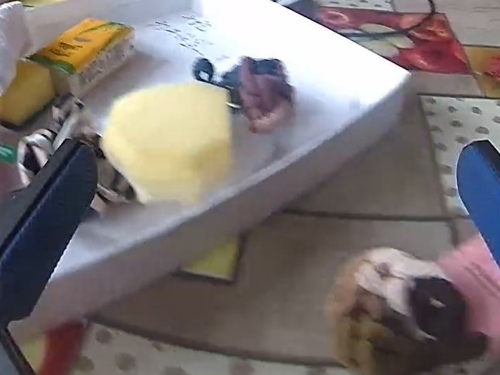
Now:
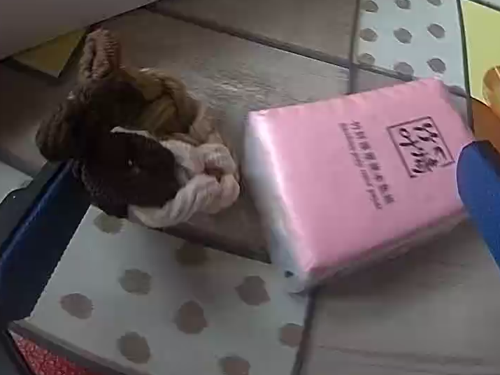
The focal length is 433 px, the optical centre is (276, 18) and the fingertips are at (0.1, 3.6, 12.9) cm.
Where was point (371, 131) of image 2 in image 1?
[486, 266]
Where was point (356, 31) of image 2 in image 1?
[442, 192]
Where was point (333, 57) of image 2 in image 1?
[433, 217]
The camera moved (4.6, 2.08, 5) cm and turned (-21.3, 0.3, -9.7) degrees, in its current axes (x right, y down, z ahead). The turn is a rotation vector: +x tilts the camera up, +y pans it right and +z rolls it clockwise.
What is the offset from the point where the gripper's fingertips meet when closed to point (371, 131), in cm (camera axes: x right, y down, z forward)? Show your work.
Match in image 1: (486, 266)
Lens distortion: too large to triangulate
Depth by eye ≈ 11.9 cm
Right of the camera = (x - centre x) · depth / focal length = (371 - 276) · 11.9 / 433 = 2.6 cm
Down from the camera = (y - centre y) · depth / focal length = (131 - 18) · 11.9 / 433 = 3.1 cm
From the fingertips = (right, down, depth) - fingertips = (2.6, 3.1, 11.9) - (0.1, 3.6, 12.9) = (2.5, -0.5, -1.0) cm
Between the fingers? maybe
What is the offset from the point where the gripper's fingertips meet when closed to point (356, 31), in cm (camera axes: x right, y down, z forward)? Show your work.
Match in image 1: (442, 192)
Lens distortion: too large to triangulate
Depth by eye ≈ 18.8 cm
Right of the camera = (x - centre x) · depth / focal length = (356 - 276) · 18.8 / 433 = 3.5 cm
Down from the camera = (y - centre y) · depth / focal length = (31 - 18) · 18.8 / 433 = 0.6 cm
From the fingertips = (right, down, depth) - fingertips = (3.5, 0.6, 18.8) - (0.1, 3.6, 12.9) = (3.4, -3.0, 5.9) cm
Between the fingers? no
